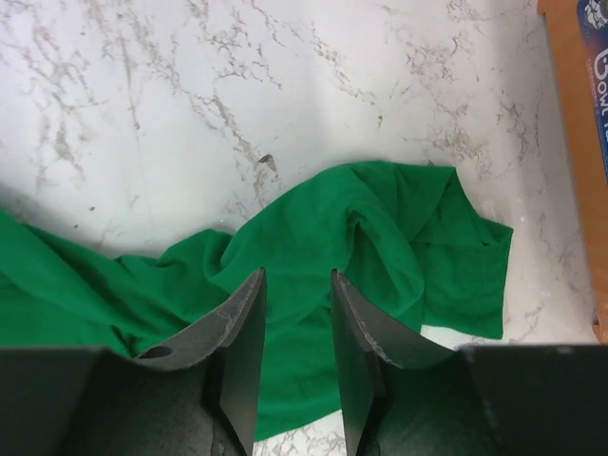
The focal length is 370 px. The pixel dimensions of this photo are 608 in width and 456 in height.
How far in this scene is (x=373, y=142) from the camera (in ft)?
0.97

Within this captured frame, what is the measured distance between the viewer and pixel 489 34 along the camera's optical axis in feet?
0.92

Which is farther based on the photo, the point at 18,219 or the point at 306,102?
the point at 18,219

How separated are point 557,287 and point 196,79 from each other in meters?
0.33

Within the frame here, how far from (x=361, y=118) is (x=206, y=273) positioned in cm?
16.9

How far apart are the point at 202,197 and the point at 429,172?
18.4 cm

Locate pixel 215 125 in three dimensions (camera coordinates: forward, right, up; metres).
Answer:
(0.309, -0.073, 0.086)

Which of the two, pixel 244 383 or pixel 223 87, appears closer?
pixel 244 383

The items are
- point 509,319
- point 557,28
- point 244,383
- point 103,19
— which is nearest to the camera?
point 244,383

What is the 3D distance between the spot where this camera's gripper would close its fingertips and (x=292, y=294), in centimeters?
11.1

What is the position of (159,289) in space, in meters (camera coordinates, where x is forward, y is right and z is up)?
(0.288, -0.112, -0.047)

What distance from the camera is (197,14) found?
12.03 inches

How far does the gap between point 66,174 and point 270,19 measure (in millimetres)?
221

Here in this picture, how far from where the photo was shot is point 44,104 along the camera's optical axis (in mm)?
326

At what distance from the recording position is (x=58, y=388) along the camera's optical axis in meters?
0.03

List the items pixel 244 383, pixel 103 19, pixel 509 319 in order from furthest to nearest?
pixel 103 19 → pixel 509 319 → pixel 244 383

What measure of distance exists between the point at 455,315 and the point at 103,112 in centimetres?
34.0

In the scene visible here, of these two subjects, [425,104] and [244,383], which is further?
[425,104]

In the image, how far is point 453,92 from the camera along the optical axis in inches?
11.23

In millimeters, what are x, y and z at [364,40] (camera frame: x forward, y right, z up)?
(291, 49, 149)

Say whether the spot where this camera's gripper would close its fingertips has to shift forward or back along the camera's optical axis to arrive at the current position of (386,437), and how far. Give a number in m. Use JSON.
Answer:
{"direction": "back", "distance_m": 0.086}

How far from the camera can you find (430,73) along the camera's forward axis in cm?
28.7

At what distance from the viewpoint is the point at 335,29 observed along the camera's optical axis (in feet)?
0.96

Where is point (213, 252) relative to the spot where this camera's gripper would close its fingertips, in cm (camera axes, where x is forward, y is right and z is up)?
(13.9, -6.7, 0.3)

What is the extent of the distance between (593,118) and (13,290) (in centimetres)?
45.9

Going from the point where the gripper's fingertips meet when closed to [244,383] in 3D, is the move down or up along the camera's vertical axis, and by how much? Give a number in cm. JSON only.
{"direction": "down", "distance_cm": 1.8}

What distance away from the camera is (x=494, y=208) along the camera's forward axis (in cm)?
28.5
